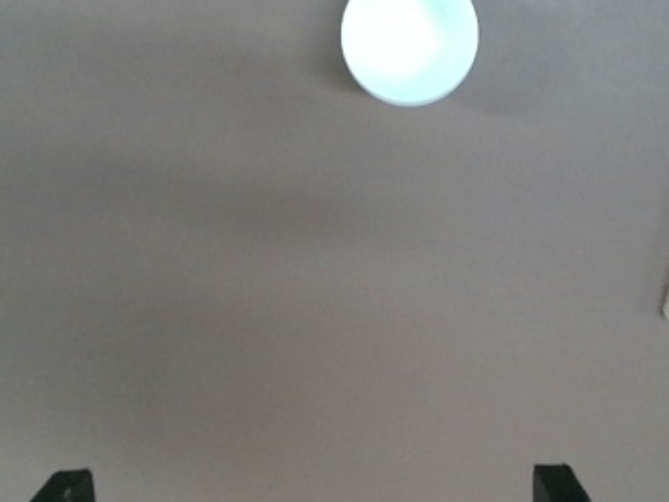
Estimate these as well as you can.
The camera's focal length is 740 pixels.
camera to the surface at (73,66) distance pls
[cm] Looks like 51.1 centimeters.
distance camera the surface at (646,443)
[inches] Approximately 21.4 inches.
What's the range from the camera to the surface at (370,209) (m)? Roughly 0.516 meters.
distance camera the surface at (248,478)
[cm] I'd say 58.6 centimeters.
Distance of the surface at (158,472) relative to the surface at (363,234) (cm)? Just about 25.3 centimeters.
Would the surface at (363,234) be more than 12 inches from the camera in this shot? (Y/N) Y
